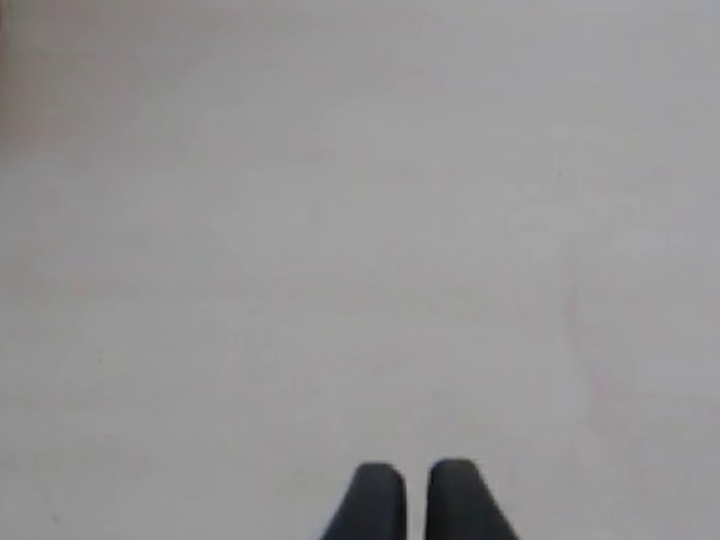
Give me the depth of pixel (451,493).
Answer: 10.5 cm
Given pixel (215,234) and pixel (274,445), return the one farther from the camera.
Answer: Pixel (215,234)
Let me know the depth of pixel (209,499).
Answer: 39.8 cm
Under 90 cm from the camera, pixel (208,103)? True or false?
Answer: True
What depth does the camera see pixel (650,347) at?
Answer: 44.3 cm
